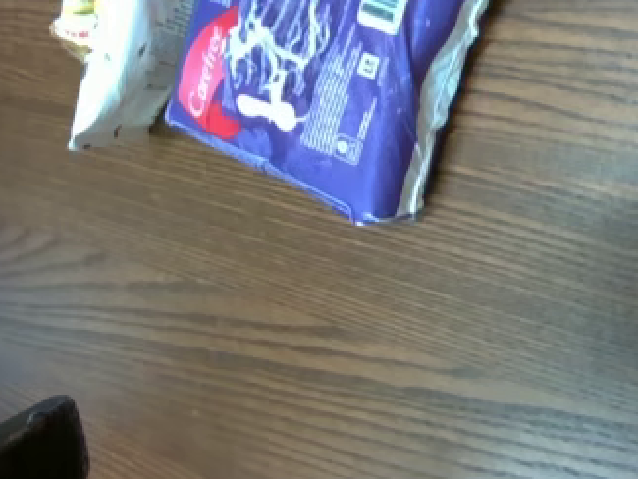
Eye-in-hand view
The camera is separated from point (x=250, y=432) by 38.2 cm.
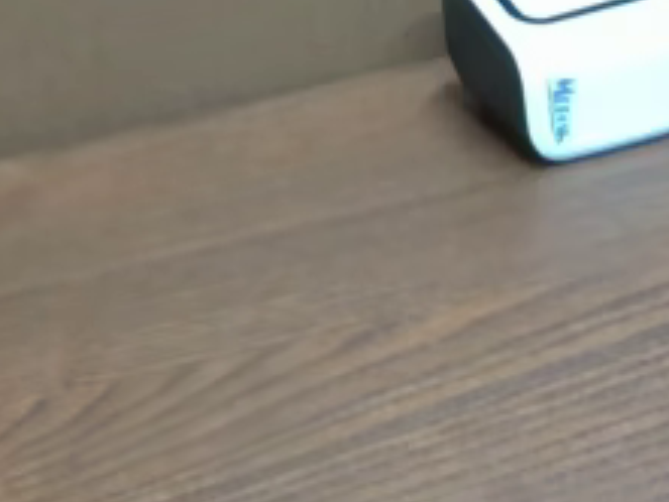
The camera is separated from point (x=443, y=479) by 33.8 cm.
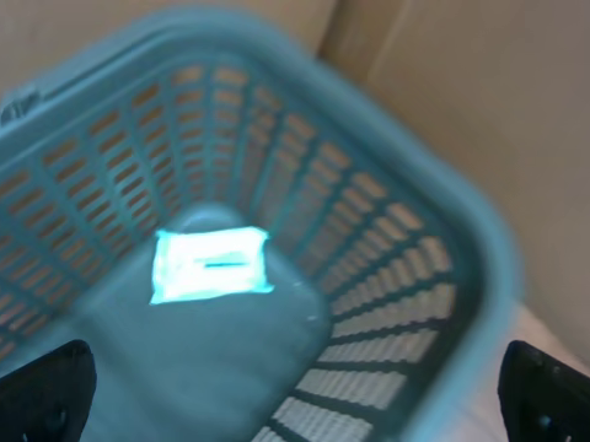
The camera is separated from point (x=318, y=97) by 27.4 cm.
